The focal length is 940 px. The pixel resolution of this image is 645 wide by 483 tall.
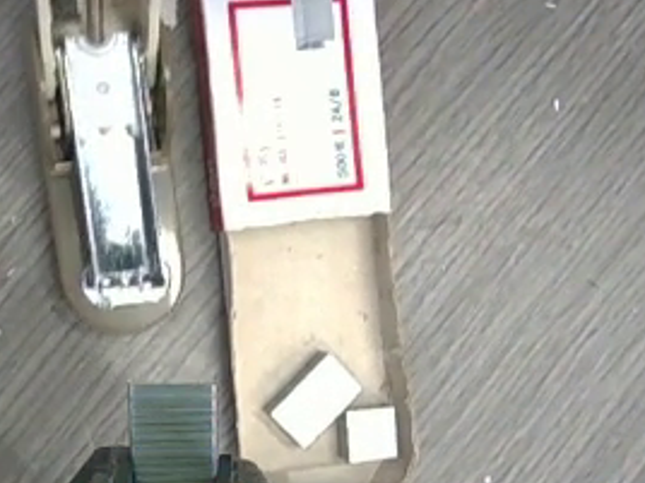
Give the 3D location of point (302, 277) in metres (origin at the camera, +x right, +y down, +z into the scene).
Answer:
(-0.005, 0.009, 0.222)

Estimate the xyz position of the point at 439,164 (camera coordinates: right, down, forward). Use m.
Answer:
(0.027, -0.018, 0.235)

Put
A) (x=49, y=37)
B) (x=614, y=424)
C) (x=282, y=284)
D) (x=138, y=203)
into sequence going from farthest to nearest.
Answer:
(x=614, y=424), (x=282, y=284), (x=138, y=203), (x=49, y=37)

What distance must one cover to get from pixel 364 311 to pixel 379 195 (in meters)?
0.028

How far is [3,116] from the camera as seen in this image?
0.204 meters

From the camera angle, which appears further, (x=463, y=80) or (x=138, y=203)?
(x=463, y=80)

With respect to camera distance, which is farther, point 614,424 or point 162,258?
point 614,424

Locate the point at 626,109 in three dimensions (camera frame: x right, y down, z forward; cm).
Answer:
(7.4, -3.1, 25.1)

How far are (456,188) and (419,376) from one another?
1.80 inches

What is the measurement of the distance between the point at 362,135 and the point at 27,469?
10.6 cm

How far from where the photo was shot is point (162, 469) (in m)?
0.131

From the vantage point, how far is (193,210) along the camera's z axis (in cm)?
21.6

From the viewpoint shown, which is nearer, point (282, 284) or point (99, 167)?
point (99, 167)

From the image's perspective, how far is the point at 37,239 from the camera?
0.673 ft

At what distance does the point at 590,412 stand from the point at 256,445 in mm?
87

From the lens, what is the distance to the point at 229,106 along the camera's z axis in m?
0.208

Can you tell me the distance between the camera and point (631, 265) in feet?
0.821

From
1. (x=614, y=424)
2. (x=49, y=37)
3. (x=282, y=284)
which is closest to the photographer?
(x=49, y=37)

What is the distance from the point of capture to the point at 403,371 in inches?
8.74

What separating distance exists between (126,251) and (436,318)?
78mm

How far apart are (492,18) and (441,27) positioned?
0.013 m

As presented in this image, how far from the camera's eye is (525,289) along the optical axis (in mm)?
241

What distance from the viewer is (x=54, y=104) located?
0.187m
